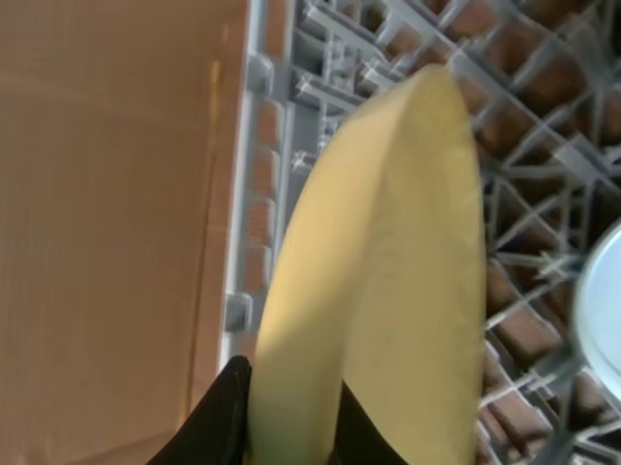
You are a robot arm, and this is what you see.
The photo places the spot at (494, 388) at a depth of 27.5 cm.
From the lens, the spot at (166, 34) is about 45.7 cm away.
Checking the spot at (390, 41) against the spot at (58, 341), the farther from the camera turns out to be the spot at (58, 341).
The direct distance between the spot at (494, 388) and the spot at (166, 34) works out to 46.3 cm.
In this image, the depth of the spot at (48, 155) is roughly 37.8 cm.
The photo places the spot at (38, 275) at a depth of 38.0 cm.
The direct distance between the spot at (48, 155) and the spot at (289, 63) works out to 24.2 cm.
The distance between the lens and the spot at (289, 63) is 34.9 cm.
